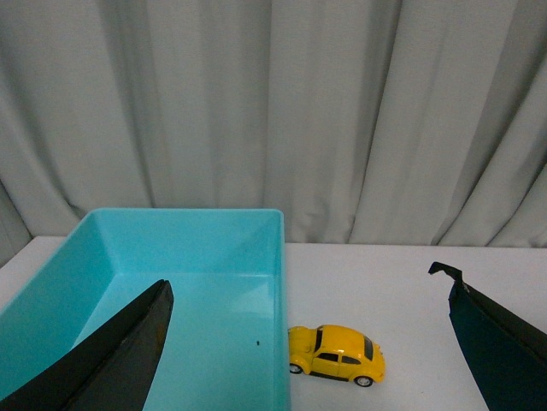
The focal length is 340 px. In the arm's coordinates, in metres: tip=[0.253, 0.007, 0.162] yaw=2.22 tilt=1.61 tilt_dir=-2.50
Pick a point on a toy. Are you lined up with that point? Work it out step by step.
Toy: pixel (335, 353)
Where the gripper would land, going straight down: below the image
Error right in the image ≈ 0.057 m
Error up in the image ≈ 0.148 m
Image right, in the arm's axes = (cos(yaw), sin(yaw)) = (cos(2.22), sin(2.22)) = (-0.605, 0.797)
Image up, in the arm's axes = (-sin(yaw), cos(yaw)) = (-0.797, -0.605)
Move = error right * image right + error up * image up = 0.057 * (-0.605, 0.797) + 0.148 * (-0.797, -0.605) = (-0.152, -0.044) m
Target = tip + move = (0.253, 0.007) + (-0.152, -0.044) = (0.101, -0.037) m
Length of the move = sqrt((-0.152)^2 + (-0.044)^2) = 0.158 m
Lined up (within 0.02 m)? 0.158 >= 0.02, so no
